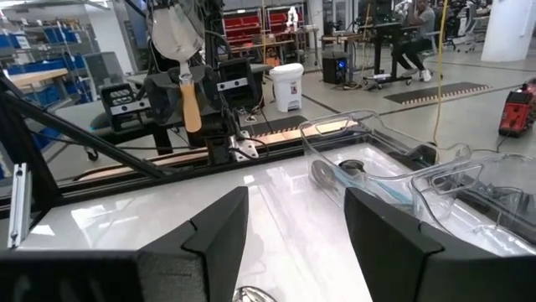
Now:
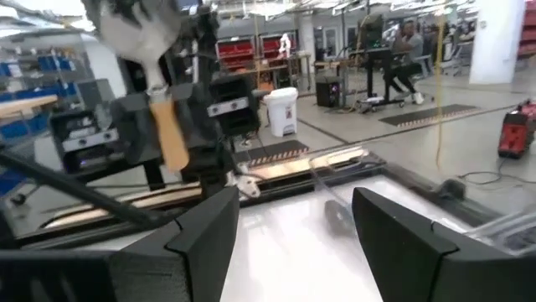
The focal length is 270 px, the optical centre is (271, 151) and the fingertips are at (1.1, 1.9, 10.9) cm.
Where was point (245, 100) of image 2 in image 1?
[245, 79]
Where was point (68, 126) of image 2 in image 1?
[111, 95]
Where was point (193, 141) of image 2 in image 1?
[206, 110]
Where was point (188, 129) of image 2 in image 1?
[202, 102]
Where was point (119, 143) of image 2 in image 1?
[150, 110]
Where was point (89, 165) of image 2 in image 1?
[127, 126]
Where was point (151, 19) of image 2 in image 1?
[182, 23]
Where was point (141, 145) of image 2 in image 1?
[168, 112]
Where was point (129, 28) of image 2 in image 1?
[169, 35]
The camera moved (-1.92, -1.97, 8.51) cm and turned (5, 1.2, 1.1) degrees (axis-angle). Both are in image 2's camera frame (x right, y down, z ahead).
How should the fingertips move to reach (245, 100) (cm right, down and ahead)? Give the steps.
In image 1: (245, 79)
Lens distortion: small
Without the rotation = (245, 79) rotated by (-5, -1.2, -1.1) degrees = (239, 104)
Parallax in x = 239 − 245 = -6 px, too small to triangulate
Depth ≈ 29.4 cm
Right of the camera = (x − centre x) × depth ÷ focal length = (245 − 271) × 29.4 ÷ 270 = -2.8 cm
Down from the camera = (y − centre y) × depth ÷ focal length = (100 − 151) × 29.4 ÷ 270 = -5.6 cm
Offset = (right, down, depth) − fingertips = (-2.8, -5.6, 29.4) − (1.1, 1.9, 10.9) = (-3.9, -7.5, 18.5) cm
Between the fingers? no
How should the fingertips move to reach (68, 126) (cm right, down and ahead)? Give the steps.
In image 1: (111, 95)
Lens distortion: small
Without the rotation = (111, 95) rotated by (-5, -1.2, -1.1) degrees = (105, 122)
Parallax in x = 105 − 68 = 37 px
Pixels from centre = 105 − 271 = -166 px
Depth = (focal length × move right − pixels from centre × move ahead) ÷ parallax = (270 × (-1.92) − (-166) × 8.51) ÷ 37 = (-518.4 − (-1412.66)) ÷ 37 = 894.26 ÷ 37 = 24.2 cm
Right of the camera ≈ -18.4 cm
Down from the camera ≈ -2.3 cm
Offset = (right, down, depth) − fingertips = (-18.4, -2.3, 24.2) − (1.1, 1.9, 10.9) = (-19.5, -4.2, 13.3) cm
Between the fingers? no
